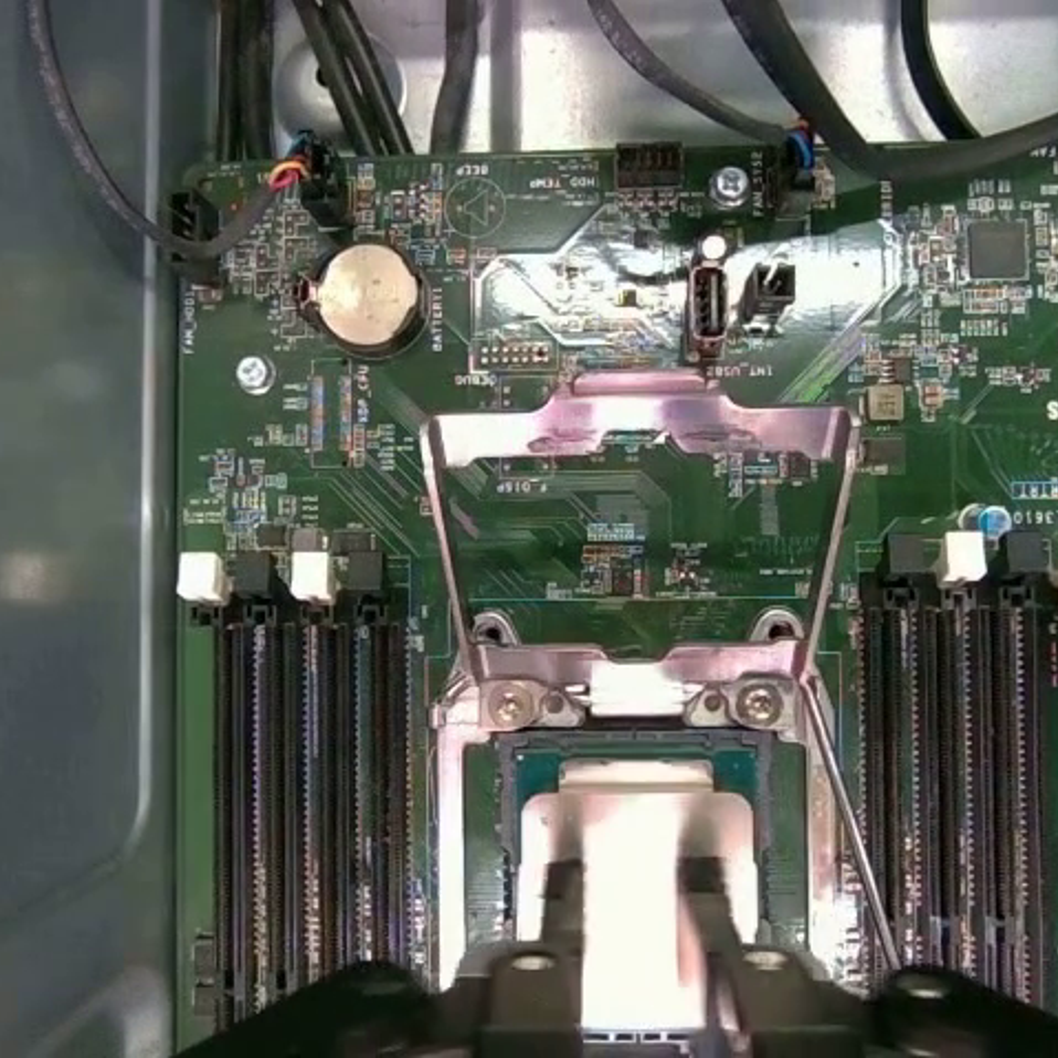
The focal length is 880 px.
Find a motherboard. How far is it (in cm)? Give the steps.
Pixel: (679, 471)
Edges: (733, 149), (733, 897)
Apparent span = 897 - 149 = 748 px
True span ≈ 14.3 cm
Distance from the camera = focal length * true span / apparent span = 880 * 14.3 / 748 = 16.8 cm
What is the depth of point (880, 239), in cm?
17.1
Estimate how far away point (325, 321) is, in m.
0.168
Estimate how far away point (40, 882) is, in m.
0.136
